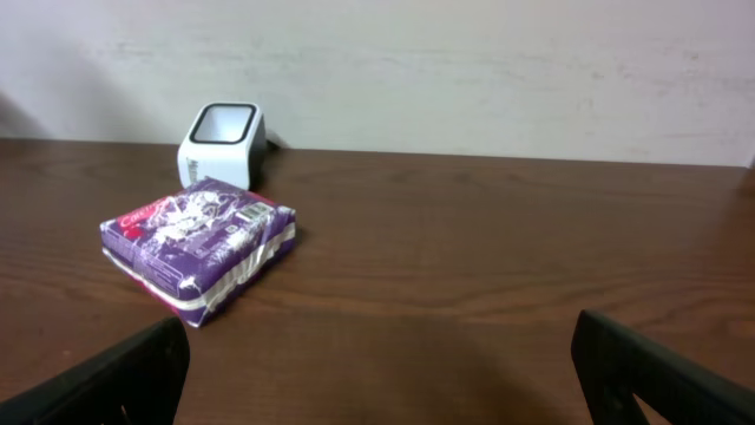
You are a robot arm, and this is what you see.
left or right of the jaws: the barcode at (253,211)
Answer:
left
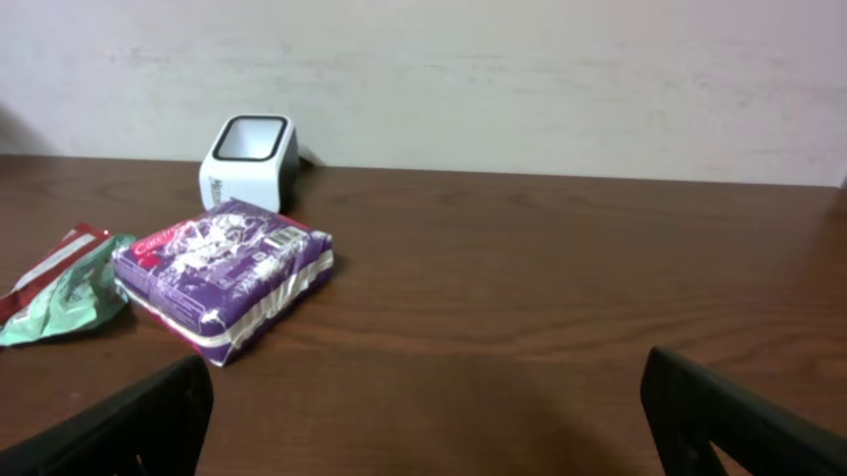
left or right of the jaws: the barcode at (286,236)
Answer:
left
